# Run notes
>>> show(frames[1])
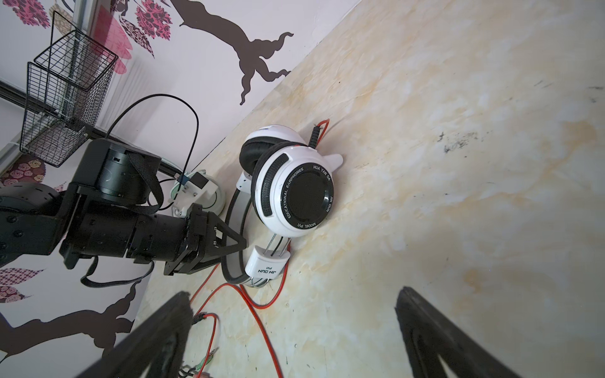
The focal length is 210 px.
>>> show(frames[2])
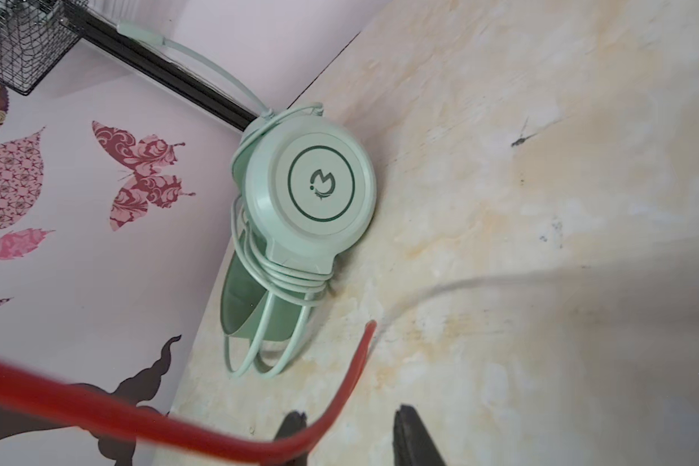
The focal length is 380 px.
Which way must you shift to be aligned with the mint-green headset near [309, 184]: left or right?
Left.
